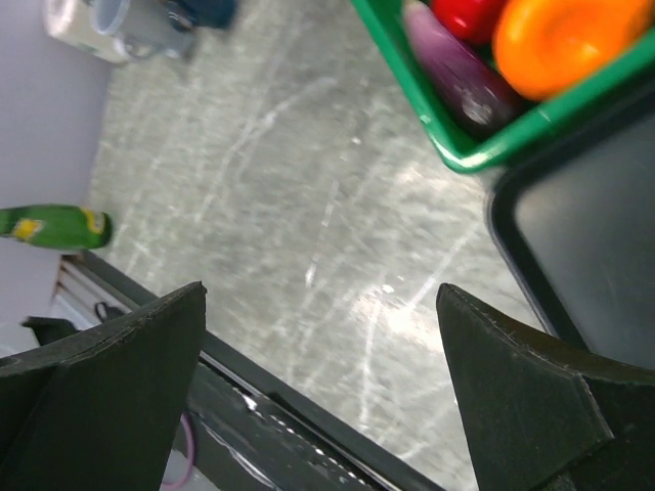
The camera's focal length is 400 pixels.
Assuming grippers parked at each side edge of the image and the closer one picks things up, will the left gripper pick up the green basket at [549, 118]?

No

From the camera's perspective, if the gripper moves sideways to knock the red pepper at [472, 19] aside, is the gripper side closest to the red pepper at [472, 19] its left or right?

Right

To move the green basket at [549, 118] closer to the middle of the picture, which way would it have to go, left or right?

Left

